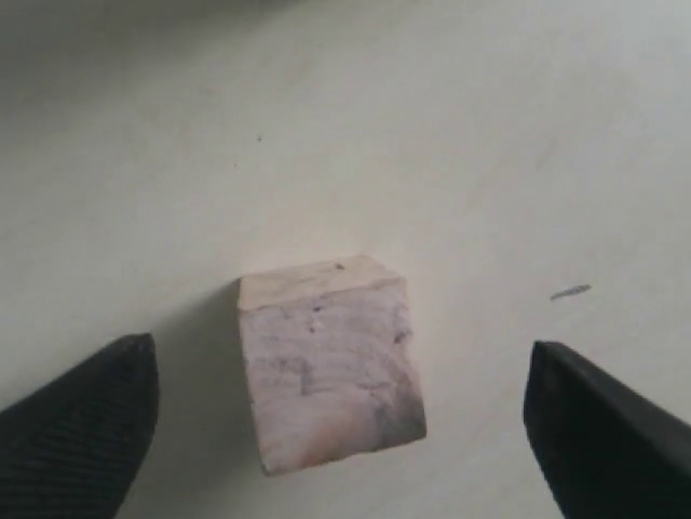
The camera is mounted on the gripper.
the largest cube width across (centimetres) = 4
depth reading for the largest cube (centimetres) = 12
